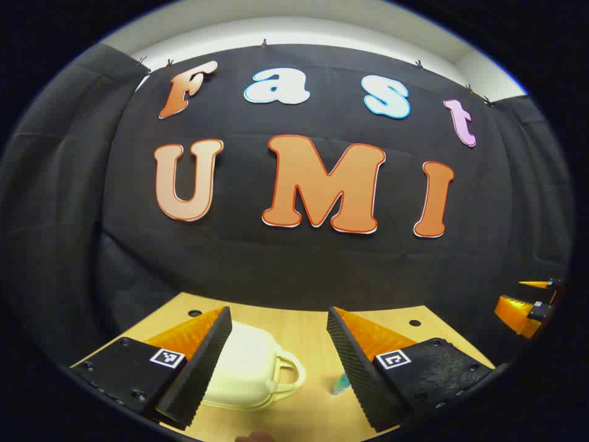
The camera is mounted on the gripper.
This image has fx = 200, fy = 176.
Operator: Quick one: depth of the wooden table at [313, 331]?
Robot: 64.8 centimetres
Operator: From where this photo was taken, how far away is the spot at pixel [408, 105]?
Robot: 55.5 centimetres
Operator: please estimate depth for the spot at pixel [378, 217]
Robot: 63.8 centimetres
